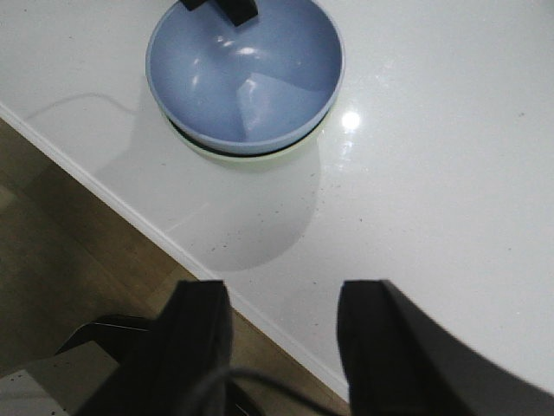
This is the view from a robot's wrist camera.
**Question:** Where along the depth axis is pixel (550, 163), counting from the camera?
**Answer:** 34.8cm

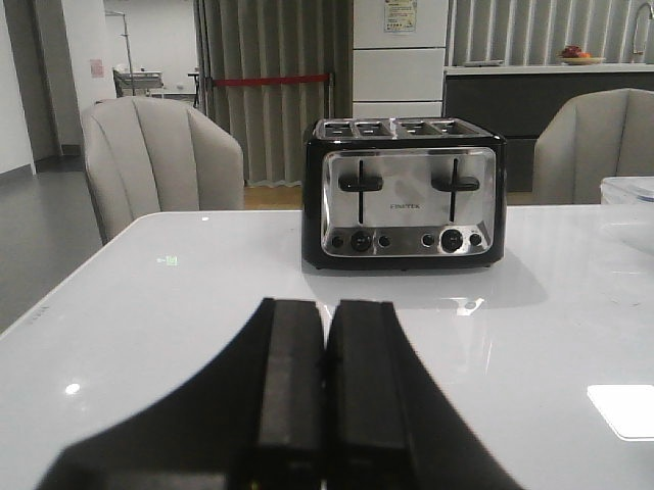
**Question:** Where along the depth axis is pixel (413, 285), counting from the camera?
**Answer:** 62.4cm

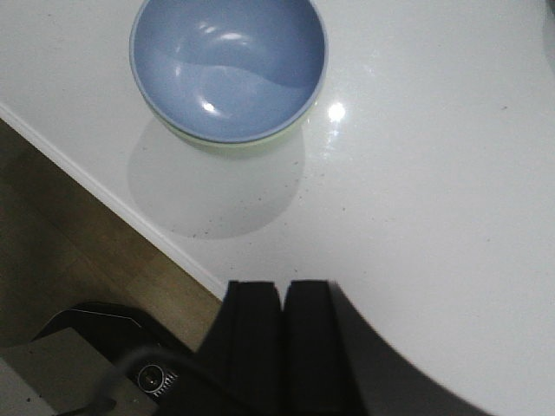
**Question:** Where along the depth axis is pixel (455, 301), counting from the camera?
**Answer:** 31.1cm

